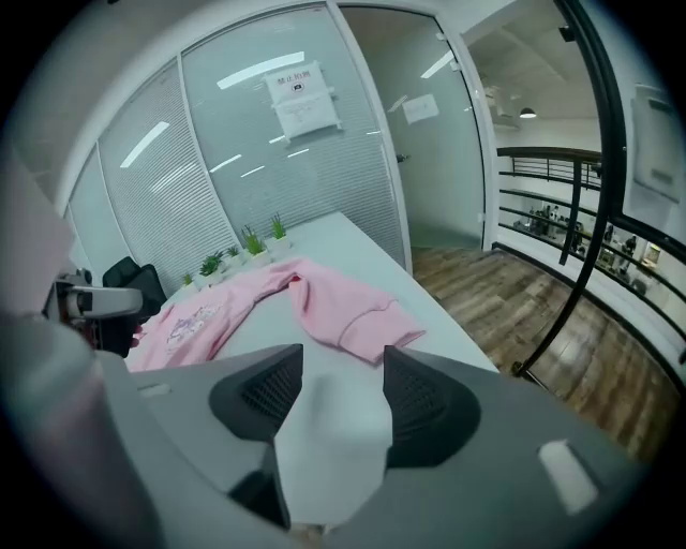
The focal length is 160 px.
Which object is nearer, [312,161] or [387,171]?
[312,161]

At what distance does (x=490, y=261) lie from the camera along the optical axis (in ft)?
3.942

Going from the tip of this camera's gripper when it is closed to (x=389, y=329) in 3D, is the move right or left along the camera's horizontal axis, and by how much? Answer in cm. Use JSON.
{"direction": "right", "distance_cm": 5.1}

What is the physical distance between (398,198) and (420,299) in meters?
1.010

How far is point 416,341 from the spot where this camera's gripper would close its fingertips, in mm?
86

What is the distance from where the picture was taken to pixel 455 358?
11.2 centimetres

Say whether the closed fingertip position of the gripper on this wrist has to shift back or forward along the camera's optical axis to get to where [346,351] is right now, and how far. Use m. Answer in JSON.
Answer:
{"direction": "forward", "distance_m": 0.050}

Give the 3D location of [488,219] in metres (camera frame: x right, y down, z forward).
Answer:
(1.382, -0.474, 1.205)

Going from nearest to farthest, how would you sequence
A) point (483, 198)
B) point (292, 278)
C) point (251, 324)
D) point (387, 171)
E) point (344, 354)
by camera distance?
point (344, 354) → point (251, 324) → point (292, 278) → point (387, 171) → point (483, 198)

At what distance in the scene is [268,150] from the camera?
77.1 centimetres

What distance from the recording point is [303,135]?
0.768 metres

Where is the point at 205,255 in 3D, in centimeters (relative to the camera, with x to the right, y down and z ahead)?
(-98.8, -9.5, 95.6)

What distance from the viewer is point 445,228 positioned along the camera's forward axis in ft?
4.970

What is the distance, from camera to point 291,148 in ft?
2.593

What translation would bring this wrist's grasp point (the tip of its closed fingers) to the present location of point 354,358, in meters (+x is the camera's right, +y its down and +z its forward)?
(0.018, 0.035, 0.040)

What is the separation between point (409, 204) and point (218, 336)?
6.137ft

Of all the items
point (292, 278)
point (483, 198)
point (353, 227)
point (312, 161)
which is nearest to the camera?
point (292, 278)

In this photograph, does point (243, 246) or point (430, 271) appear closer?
point (243, 246)

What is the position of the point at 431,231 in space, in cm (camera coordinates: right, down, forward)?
(96.8, -41.6, 162.9)

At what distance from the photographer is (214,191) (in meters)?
0.788

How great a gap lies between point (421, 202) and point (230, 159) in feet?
5.512

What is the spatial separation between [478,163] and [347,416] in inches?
70.64

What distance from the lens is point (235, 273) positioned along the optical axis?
52.4 cm

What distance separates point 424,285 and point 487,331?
0.591m

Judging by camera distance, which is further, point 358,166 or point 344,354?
point 358,166

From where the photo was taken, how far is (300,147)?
0.797 m

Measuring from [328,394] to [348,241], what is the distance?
0.358 meters
